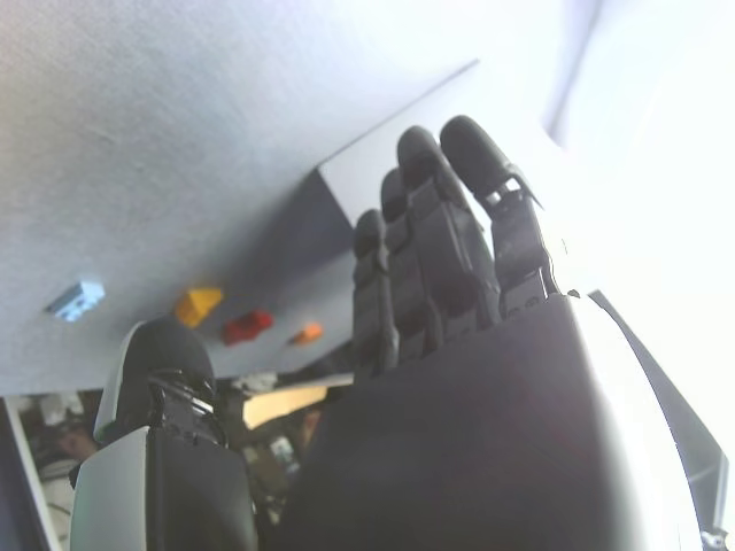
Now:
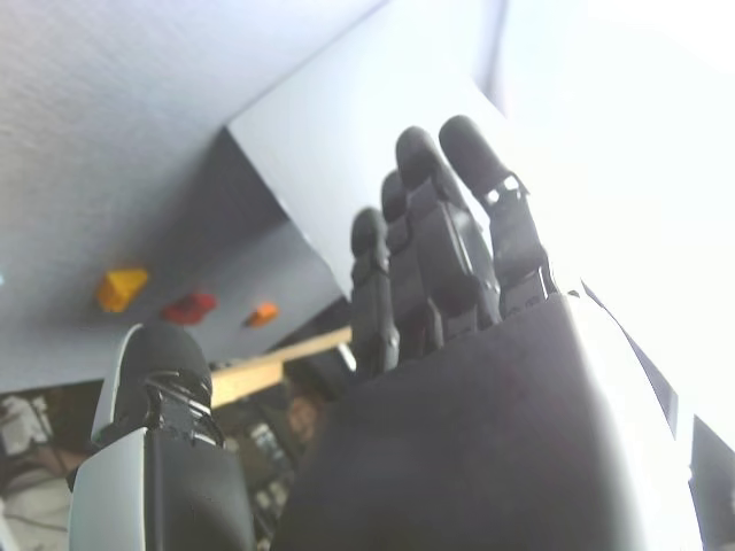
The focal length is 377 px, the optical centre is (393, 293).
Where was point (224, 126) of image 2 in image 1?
[316, 169]
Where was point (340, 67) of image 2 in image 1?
[428, 120]
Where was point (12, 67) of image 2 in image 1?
[156, 115]
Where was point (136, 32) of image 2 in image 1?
[261, 89]
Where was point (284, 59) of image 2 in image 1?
[378, 111]
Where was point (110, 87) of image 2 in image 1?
[230, 134]
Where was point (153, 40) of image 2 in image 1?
[274, 96]
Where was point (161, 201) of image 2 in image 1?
[248, 230]
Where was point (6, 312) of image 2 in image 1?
[97, 321]
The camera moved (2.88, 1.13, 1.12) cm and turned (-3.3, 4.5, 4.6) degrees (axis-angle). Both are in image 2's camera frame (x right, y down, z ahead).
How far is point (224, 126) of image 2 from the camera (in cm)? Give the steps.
Same point in image 1: (316, 169)
Lens distortion: small
Corrected for the turn = (316, 169) rotated by (3.3, -4.5, -4.6) degrees = (272, 150)
Parallax in x = 272 - 224 = 48 px
Pixels from centre = 272 - 393 = -121 px
Depth = (focal length × move right - pixels from centre × move ahead) / parallax = (377 × 2.88 - (-121) × 1.12) / 48 = (1085.76 - (-135.52)) / 48 = 1221.28 / 48 = 25.4 cm
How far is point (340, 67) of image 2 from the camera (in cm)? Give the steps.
Same point in image 1: (428, 120)
Lens distortion: small
Corrected for the turn = (428, 120) rotated by (3.3, -4.5, -4.6) degrees = (384, 92)
Parallax in x = 384 - 340 = 44 px
Pixels from centre = 384 - 393 = -9 px
Depth = (focal length × move right - pixels from centre × move ahead) / parallax = (377 × 2.88 - (-9) × 1.12) / 44 = (1085.76 - (-10.08)) / 44 = 1095.84 / 44 = 24.9 cm
